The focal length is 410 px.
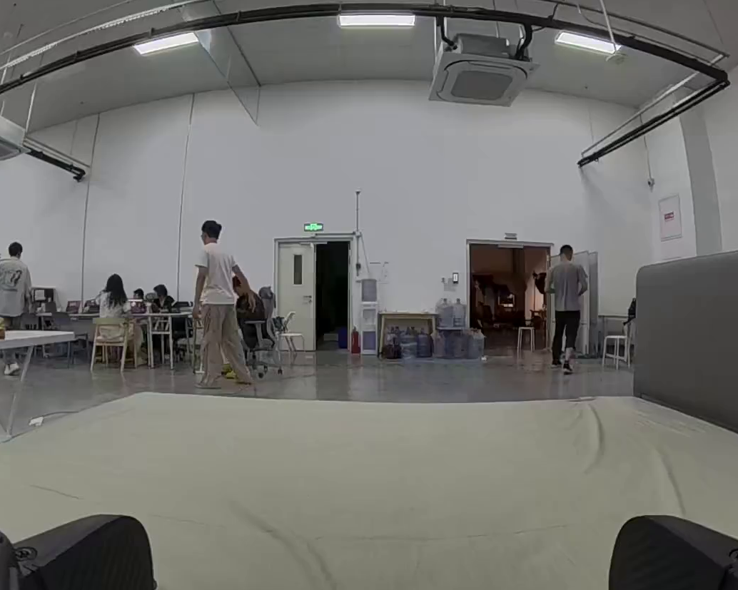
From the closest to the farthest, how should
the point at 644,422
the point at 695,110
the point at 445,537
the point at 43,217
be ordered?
the point at 445,537 < the point at 644,422 < the point at 695,110 < the point at 43,217

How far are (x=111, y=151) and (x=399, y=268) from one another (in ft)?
21.869

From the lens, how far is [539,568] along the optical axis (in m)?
0.417

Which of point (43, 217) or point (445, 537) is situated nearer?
point (445, 537)

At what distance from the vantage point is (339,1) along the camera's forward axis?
484.3 centimetres

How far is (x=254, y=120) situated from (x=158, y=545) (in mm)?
7861

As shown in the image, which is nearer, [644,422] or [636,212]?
[644,422]

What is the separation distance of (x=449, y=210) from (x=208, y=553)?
7193mm

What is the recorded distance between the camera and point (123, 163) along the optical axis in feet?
24.118

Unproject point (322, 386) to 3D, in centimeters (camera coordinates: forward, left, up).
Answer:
(442.0, 52.3, -101.3)

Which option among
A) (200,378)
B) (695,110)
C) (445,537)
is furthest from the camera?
(695,110)

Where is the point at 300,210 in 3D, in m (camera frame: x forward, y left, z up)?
(7.253, 1.253, 1.555)

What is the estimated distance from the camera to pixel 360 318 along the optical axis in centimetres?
704.7

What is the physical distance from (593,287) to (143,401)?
6.560 meters

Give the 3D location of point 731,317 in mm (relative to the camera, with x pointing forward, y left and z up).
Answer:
(825, -999, -43)

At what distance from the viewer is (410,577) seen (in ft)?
1.393

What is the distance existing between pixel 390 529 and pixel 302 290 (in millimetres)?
6888

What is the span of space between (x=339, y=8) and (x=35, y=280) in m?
8.592

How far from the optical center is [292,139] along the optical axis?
729.5cm

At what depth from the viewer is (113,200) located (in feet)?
24.007

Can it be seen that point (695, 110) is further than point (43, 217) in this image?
No

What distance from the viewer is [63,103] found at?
21.741 feet

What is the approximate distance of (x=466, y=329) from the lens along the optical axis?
6.565m
